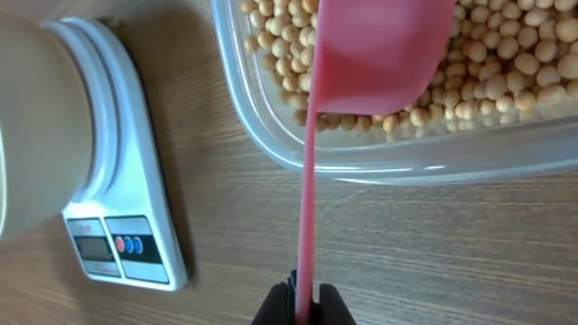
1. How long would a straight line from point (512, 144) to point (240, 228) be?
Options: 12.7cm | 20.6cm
20.6cm
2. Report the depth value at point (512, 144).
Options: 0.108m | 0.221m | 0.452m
0.108m
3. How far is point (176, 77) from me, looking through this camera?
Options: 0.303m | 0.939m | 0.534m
0.303m
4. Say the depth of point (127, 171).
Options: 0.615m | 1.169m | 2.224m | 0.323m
0.323m
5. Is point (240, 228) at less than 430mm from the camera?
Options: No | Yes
Yes
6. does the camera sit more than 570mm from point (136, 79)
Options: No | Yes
No
